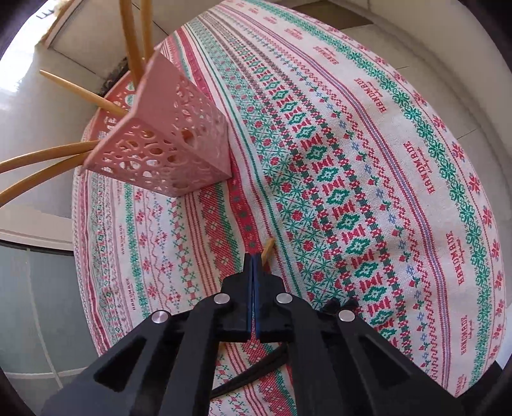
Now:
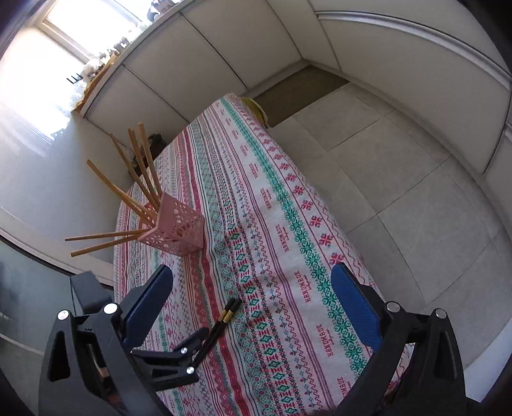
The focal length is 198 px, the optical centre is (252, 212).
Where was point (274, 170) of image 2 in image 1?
[367, 61]
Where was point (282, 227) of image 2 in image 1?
[416, 147]
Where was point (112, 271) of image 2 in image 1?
[71, 229]
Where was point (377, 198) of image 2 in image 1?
hidden
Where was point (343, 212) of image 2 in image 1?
hidden
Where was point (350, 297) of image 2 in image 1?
on the gripper
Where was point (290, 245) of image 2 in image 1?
[435, 183]
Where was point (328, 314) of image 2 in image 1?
[476, 300]
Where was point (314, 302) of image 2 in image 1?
[466, 284]
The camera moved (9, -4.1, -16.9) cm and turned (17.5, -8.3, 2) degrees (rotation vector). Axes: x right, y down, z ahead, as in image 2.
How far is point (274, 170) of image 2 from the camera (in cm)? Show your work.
Same point in image 1: (367, 61)
Lens distortion: too large to triangulate
Depth ≈ 31.3 cm
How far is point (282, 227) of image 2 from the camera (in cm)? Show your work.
Same point in image 1: (416, 147)
Lens distortion: too large to triangulate
Depth ≈ 26.1 cm
